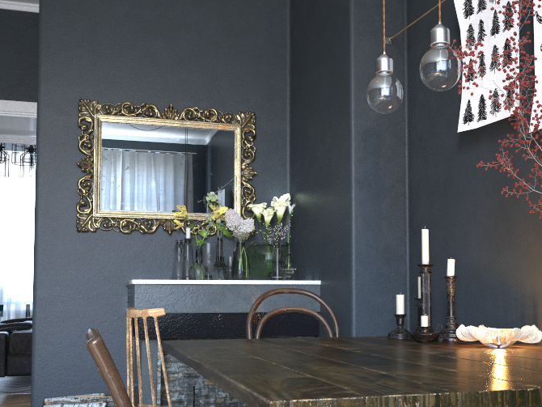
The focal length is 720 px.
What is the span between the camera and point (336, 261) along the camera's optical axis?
3.64m

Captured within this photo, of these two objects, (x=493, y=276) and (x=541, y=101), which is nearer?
(x=541, y=101)

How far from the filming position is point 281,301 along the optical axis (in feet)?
12.5

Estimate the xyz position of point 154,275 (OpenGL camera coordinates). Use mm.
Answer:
(-685, -427, -4272)

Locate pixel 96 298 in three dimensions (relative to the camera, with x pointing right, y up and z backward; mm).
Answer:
(-1002, -547, -4175)

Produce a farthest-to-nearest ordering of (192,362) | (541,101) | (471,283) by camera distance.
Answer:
(471,283) > (541,101) > (192,362)

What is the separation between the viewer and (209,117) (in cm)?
447

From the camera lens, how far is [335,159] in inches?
146

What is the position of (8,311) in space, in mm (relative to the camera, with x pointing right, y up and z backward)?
(-3352, -1383, -9328)

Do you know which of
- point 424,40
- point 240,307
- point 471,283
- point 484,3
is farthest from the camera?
point 240,307

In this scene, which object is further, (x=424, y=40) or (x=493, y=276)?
(x=424, y=40)

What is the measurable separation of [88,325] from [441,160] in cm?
222

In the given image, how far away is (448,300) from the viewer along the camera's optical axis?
249 centimetres

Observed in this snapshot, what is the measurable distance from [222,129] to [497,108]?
2173 millimetres

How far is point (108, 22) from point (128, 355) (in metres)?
2.81

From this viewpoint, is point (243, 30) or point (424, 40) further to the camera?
point (243, 30)

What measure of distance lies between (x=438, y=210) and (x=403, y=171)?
15.6 inches

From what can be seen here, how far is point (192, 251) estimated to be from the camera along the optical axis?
417cm

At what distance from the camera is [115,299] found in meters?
4.20

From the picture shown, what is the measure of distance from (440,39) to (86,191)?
2766mm

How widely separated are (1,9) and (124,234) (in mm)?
2198

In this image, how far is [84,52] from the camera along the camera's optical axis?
4.34 meters

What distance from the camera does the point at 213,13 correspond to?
4.57 metres
